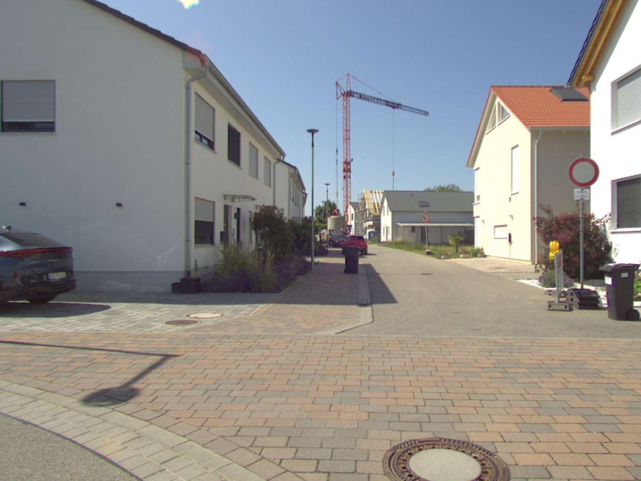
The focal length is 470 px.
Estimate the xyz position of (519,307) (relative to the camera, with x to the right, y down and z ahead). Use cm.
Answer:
(401, 130, 927)

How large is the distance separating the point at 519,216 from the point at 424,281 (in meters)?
8.54

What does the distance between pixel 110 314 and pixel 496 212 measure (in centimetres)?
2098

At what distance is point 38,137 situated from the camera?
1231 cm

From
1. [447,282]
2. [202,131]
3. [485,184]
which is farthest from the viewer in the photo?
[485,184]

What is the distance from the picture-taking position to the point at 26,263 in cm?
881

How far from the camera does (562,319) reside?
7.88m

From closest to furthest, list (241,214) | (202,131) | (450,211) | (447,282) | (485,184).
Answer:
(202,131) → (447,282) → (241,214) → (485,184) → (450,211)

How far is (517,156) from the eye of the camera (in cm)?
2177

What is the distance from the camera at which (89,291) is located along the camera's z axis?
12211 mm

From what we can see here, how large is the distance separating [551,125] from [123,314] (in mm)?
18038

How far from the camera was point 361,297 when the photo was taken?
1199 cm

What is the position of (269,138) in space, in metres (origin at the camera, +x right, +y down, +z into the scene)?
(-2.26, -4.43, 20.99)

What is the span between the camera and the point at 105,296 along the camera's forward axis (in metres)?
11.6

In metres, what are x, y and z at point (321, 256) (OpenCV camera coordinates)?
(0.12, 1.06, 32.41)

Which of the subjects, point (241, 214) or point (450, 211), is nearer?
point (241, 214)

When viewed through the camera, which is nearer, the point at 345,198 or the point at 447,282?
the point at 447,282

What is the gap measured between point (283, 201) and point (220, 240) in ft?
55.9

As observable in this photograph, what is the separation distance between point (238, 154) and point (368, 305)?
10.1 m

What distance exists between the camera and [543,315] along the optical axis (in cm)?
838

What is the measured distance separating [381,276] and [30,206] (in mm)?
11390

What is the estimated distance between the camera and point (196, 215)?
13455 mm

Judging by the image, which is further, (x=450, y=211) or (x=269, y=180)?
(x=450, y=211)
